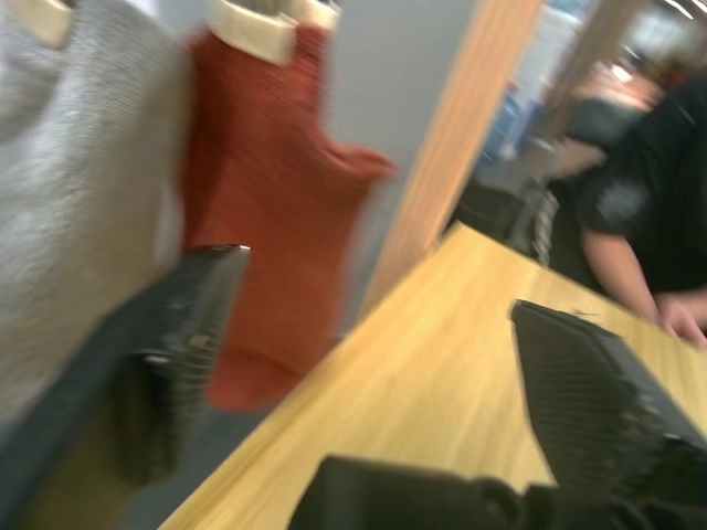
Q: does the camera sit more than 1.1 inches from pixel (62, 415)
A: yes
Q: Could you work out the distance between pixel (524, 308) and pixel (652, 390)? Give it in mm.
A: roughly 36 millimetres
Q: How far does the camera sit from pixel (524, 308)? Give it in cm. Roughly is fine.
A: 10 centimetres or so.
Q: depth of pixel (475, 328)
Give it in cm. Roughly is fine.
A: Maybe 37 centimetres.
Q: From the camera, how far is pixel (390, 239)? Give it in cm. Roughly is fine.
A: Maybe 45 centimetres.
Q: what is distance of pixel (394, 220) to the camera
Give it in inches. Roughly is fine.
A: That's 17 inches.
